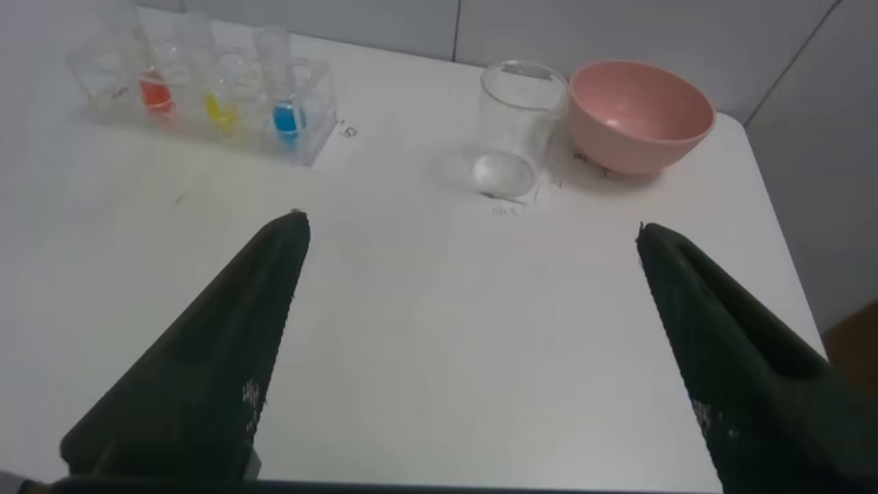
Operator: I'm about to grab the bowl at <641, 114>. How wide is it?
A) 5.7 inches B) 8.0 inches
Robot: A
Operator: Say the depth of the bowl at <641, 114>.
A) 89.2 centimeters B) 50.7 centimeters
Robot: B
